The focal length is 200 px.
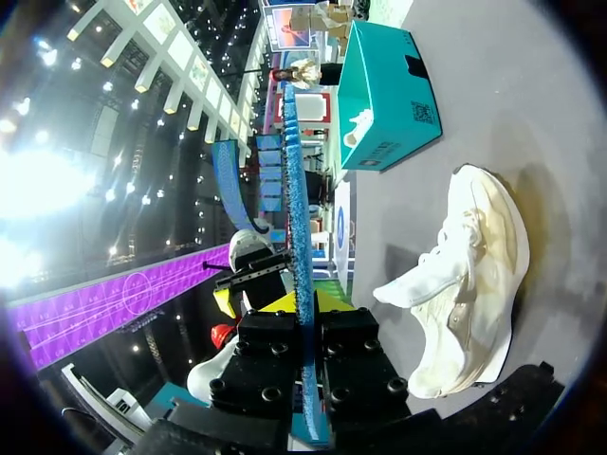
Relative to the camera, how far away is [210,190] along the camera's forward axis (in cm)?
743.8

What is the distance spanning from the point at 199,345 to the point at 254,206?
6387 millimetres

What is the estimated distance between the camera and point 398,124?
28.2cm

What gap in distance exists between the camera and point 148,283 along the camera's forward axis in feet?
14.006

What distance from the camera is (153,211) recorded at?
4733mm

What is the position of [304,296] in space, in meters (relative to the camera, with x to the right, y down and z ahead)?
(-0.001, 0.034, 0.082)

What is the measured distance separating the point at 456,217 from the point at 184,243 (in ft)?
24.857

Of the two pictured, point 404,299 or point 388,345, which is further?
point 388,345

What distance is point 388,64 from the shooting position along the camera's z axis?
27.3 cm

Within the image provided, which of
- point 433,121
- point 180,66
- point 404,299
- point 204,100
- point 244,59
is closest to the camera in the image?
point 404,299

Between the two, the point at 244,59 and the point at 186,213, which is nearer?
the point at 186,213

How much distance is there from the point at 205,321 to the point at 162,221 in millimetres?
4356

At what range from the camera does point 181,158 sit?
5.697 metres

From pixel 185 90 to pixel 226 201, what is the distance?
4642 millimetres

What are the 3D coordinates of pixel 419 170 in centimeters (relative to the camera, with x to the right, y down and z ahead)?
(24.3, -10.3, 38.0)

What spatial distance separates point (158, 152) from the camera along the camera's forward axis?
4687mm

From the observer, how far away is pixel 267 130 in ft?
25.424

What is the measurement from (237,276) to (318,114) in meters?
8.143

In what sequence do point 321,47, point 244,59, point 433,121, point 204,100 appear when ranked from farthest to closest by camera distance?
point 244,59, point 204,100, point 321,47, point 433,121

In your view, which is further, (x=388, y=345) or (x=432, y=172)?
(x=388, y=345)

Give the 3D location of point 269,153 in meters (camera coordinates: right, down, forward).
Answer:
(-1.497, -2.574, 7.630)

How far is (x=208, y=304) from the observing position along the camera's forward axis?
676.9 centimetres

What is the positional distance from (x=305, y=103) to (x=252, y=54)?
3929mm
